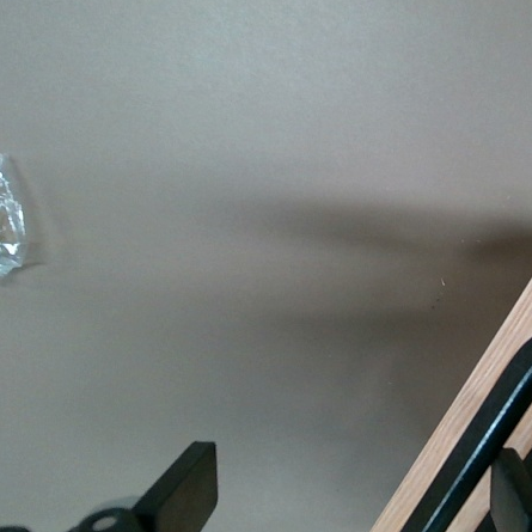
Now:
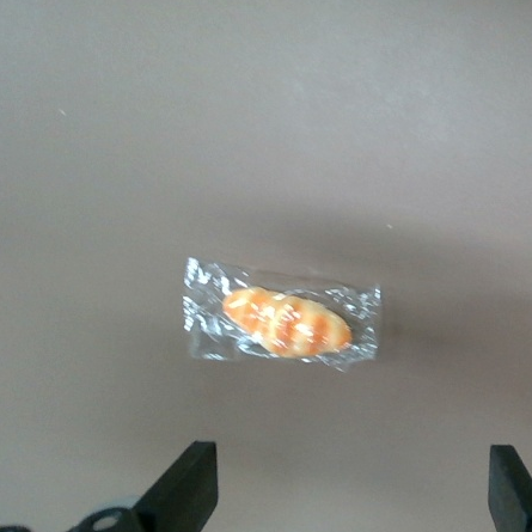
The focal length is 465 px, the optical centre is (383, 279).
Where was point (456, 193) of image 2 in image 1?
[82, 10]
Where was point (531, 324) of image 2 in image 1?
[255, 205]
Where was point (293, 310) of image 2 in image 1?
out of view
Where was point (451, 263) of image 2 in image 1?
[112, 126]
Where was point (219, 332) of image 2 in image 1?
out of view
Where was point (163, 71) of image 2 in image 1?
out of view
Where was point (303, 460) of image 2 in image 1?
out of view
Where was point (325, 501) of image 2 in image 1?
[49, 481]
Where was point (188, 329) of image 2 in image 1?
out of view
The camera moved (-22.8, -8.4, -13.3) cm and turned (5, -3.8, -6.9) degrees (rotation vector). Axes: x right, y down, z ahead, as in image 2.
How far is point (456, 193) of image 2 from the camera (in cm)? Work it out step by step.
In image 1: (82, 10)
Lens distortion: small
Without the rotation = (82, 10) rotated by (-5, 3.8, 6.9) degrees = (165, 41)
Shift in x = 165 - 456 = -291 px
Pixels from centre = 165 - 383 = -218 px
Depth = (focal length × move right - pixels from centre × move ahead) / shift = (465 × (-22.8) - (-218) × (-13.3)) / (-291) = (-10602 - 2899.4) / (-291) = -13501.4 / (-291) = 46.4 cm
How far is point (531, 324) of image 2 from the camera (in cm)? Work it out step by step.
In image 1: (255, 205)
Lens distortion: small
Without the rotation = (255, 205) rotated by (-5, 3.8, 6.9) degrees = (296, 234)
Shift in x = 296 - 531 = -235 px
Pixels from centre = 296 - 383 = -87 px
Depth = (focal length × move right - pixels from centre × move ahead) / shift = (465 × (-22.8) - (-87) × (-13.3)) / (-235) = (-10602 - 1157.1) / (-235) = -11759.1 / (-235) = 50.0 cm
